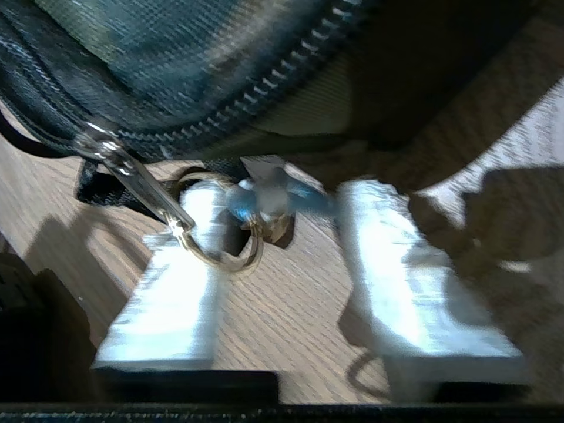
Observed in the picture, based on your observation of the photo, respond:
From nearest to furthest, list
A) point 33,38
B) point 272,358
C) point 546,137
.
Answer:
point 33,38 < point 546,137 < point 272,358

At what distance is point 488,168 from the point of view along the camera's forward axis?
0.19 meters

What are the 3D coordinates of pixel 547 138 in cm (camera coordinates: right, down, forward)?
(12.0, -3.3, 17.8)

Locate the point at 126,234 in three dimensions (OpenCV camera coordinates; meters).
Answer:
(-0.126, 0.018, 0.298)

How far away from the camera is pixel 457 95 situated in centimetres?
19.0

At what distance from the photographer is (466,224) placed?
0.646ft

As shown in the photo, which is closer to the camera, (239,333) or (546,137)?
(546,137)

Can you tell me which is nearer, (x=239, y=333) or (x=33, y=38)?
(x=33, y=38)

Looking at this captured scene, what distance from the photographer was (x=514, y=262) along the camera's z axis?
0.623 ft

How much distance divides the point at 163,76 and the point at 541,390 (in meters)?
0.22

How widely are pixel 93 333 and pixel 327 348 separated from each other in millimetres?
221

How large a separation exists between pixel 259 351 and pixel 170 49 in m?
0.23

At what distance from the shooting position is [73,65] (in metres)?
0.07

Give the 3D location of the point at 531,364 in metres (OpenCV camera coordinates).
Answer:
(0.122, 0.075, 0.192)

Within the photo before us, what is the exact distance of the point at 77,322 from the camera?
33.8 centimetres

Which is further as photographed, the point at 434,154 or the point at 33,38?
the point at 434,154

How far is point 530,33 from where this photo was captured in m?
0.17

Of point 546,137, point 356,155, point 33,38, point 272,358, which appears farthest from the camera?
point 272,358

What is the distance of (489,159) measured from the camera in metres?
0.19

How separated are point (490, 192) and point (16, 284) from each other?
14.27 inches

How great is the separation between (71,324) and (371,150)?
0.31m

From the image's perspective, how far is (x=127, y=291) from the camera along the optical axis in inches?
12.03

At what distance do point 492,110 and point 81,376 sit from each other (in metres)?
0.39
